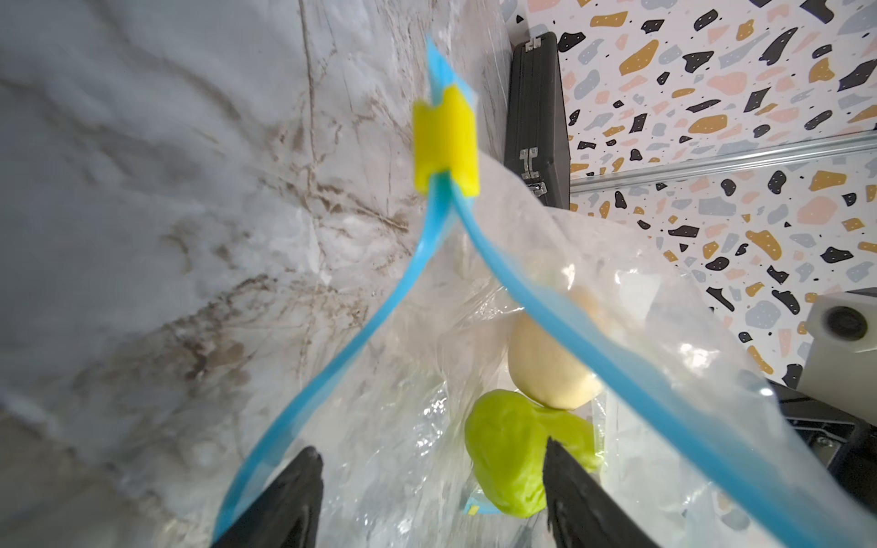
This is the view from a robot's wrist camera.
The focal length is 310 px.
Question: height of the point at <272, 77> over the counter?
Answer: 0.0 in

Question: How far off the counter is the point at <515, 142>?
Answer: 0.6 in

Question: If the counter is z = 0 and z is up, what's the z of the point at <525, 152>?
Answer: 1.2 in

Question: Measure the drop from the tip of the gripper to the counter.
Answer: 2.6 in

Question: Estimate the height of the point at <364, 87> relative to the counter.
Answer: 0.0 in

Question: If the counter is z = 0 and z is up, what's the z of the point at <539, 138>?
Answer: 1.9 in

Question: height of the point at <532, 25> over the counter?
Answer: 1.0 in

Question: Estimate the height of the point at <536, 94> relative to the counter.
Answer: 1.6 in

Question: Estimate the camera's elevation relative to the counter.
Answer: 4.4 in

